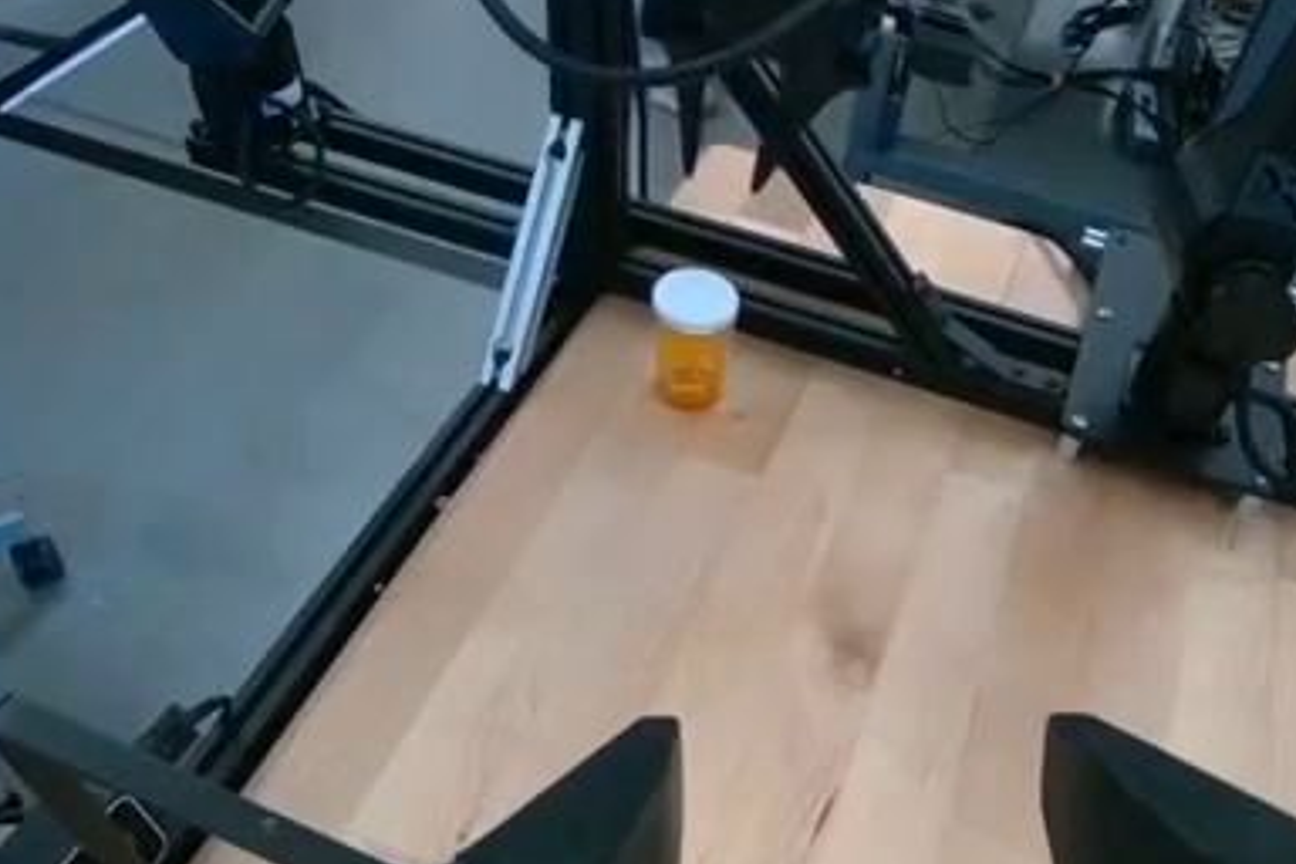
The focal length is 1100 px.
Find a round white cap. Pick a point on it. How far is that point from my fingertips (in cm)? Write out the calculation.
Where the fingertips would meet: pixel (883, 774), depth ≈ 10.9 cm
Round white cap: pixel (693, 298), depth ≈ 58.9 cm
Ahead = object depth - fingertip depth = 58.9 - 10.9 = 48.0 cm
Right of the fingertips ≈ -5.5 cm
Down from the fingertips ≈ -17.3 cm
Distance = sqrt(ahead^2 + right^2 + down^2) = sqrt(48.0^2 + (-5.5)^2 + (-17.3)^2) = 51.3 cm
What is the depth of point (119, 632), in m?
1.423
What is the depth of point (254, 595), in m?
1.480
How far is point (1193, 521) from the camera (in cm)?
62.1
